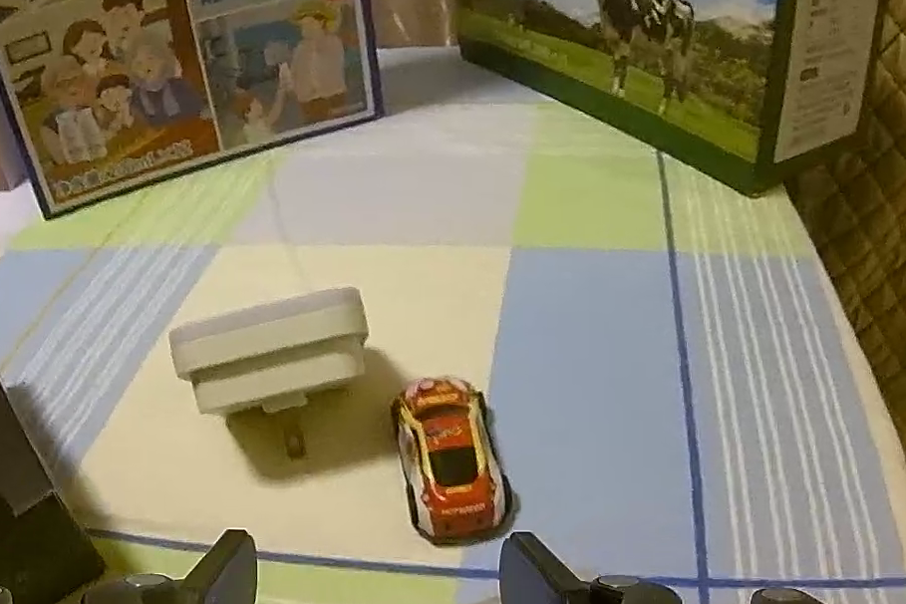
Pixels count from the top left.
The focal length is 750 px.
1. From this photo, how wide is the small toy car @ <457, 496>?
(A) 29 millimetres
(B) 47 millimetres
(A) 29 millimetres
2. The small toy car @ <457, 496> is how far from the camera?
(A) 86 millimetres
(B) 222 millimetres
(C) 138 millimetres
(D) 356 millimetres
(B) 222 millimetres
